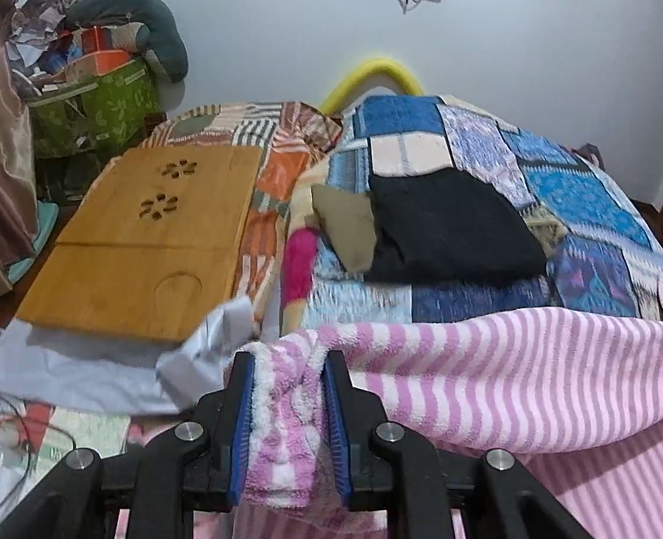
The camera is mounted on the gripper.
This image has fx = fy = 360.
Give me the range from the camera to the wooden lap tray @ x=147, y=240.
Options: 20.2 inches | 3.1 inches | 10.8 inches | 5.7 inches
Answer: 20.2 inches
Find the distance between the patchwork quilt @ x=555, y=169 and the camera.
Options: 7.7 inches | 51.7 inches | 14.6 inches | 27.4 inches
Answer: 27.4 inches
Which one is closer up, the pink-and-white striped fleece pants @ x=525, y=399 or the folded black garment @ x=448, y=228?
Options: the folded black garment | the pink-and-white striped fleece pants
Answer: the pink-and-white striped fleece pants
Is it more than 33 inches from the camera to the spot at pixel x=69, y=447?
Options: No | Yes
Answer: No
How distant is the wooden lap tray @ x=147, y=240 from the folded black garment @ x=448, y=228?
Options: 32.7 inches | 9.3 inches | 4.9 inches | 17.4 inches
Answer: 17.4 inches
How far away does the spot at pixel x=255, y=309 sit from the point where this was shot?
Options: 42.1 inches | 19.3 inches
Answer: 19.3 inches
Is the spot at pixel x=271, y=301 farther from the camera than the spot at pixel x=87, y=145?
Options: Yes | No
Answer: No
